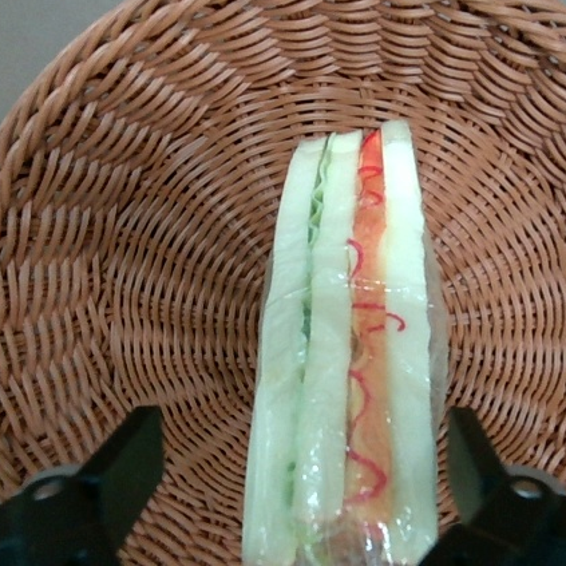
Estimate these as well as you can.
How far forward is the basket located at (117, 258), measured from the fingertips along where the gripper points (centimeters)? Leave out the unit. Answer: 8
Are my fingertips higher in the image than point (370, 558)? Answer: yes
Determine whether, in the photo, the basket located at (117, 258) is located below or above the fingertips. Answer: above
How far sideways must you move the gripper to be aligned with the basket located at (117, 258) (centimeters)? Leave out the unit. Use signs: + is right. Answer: -9
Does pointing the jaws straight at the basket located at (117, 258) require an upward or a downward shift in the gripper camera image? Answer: up
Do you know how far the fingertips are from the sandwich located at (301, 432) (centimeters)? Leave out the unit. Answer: 3
